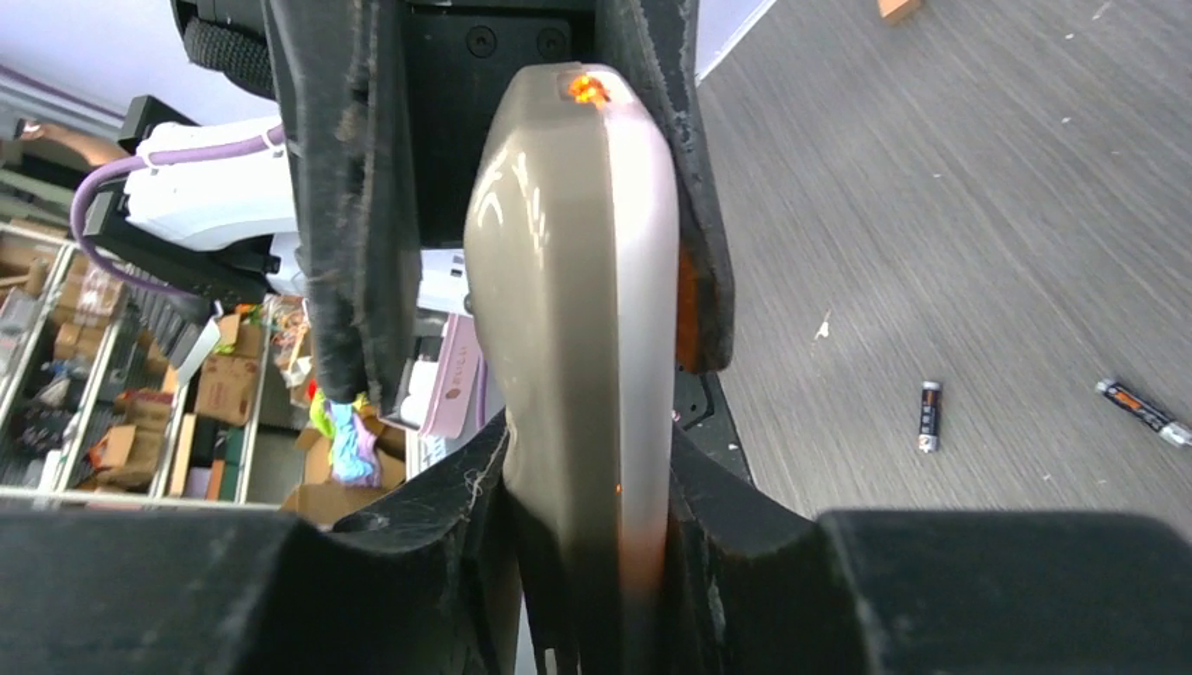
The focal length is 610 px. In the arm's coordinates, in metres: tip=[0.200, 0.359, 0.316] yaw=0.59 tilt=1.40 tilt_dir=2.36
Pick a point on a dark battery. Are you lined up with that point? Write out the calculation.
Dark battery: at (929, 404)
Spot straight below the gripper: (1003, 524)
Gap right in the picture ≈ -0.021 m
Gap up in the picture ≈ 0.073 m
Picture right, in the arm's axes = (cos(yaw), sin(yaw)) = (cos(0.59), sin(0.59)) = (0.831, 0.556)
Picture up, in the arm's axes = (-sin(yaw), cos(yaw)) = (-0.556, 0.831)
Move = gap right * picture right + gap up * picture up = -0.021 * (0.831, 0.556) + 0.073 * (-0.556, 0.831) = (-0.058, 0.049) m
Target = tip + move = (0.200, 0.359) + (-0.058, 0.049) = (0.142, 0.408) m
Length of the move = sqrt((-0.058)^2 + 0.049^2) = 0.076 m
Lined up (within 0.02 m)? 0.076 >= 0.02, so no
